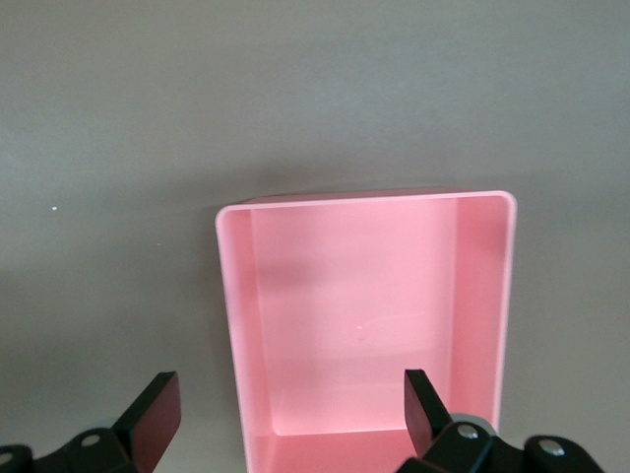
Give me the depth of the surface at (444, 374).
approx. 45.4 centimeters
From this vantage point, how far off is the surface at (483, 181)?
approx. 39.5 centimeters
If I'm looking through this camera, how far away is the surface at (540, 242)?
approx. 41.3 centimeters
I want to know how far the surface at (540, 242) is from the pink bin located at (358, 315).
approx. 21.5 centimeters
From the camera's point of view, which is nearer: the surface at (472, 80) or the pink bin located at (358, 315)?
the surface at (472, 80)
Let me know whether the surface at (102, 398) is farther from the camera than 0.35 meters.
yes
